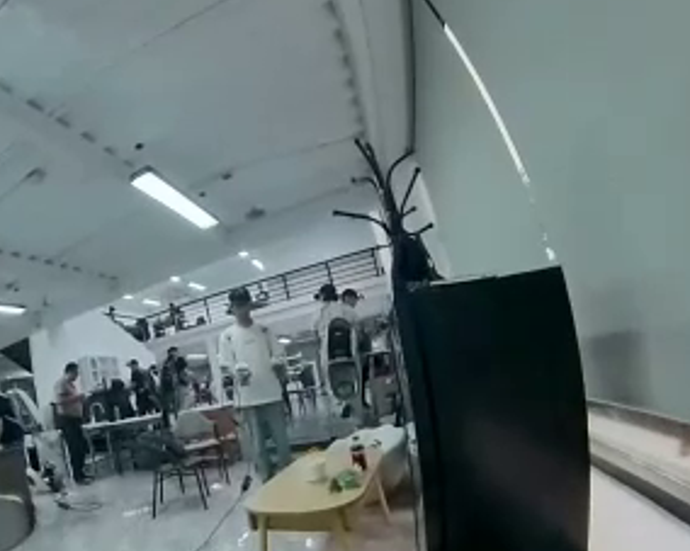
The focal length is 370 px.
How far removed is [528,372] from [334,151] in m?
3.042

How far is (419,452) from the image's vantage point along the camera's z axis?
0.799 m

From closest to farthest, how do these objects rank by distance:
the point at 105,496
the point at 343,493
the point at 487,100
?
the point at 343,493 < the point at 487,100 < the point at 105,496

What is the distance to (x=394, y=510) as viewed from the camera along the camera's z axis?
1949mm

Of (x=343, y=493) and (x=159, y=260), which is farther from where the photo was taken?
(x=159, y=260)

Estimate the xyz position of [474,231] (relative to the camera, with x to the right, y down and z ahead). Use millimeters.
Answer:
(711, -251, 2149)

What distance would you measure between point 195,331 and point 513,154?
149.21 inches

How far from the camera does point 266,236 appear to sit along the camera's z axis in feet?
13.984

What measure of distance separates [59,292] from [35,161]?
7.986 ft

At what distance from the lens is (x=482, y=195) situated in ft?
6.177

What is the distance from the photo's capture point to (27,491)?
79.63 inches

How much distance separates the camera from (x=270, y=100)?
262.9 cm

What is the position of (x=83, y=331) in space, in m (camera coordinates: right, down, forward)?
(-3.161, 0.540, 3.733)

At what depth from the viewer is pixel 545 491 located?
73.9 cm

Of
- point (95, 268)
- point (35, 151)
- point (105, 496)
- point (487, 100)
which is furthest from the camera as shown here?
point (95, 268)

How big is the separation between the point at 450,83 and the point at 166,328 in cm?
382.2

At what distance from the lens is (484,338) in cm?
82.6

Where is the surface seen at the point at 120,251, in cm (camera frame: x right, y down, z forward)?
(-255.5, -41.2, 383.8)

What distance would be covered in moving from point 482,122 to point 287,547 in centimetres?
219.6

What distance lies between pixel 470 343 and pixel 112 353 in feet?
14.155

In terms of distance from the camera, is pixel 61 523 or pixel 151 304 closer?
pixel 61 523

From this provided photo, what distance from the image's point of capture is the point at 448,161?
7.510ft

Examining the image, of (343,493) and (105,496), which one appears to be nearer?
(343,493)
